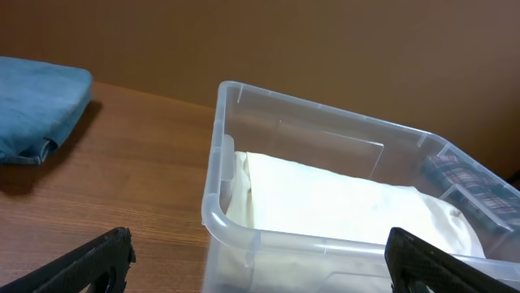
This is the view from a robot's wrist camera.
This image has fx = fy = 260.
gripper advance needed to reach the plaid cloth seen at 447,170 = 29.0 centimeters
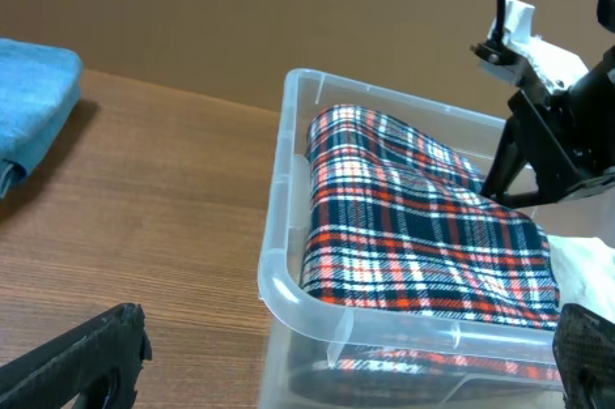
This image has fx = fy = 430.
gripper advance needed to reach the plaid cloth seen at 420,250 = 13.2 centimeters
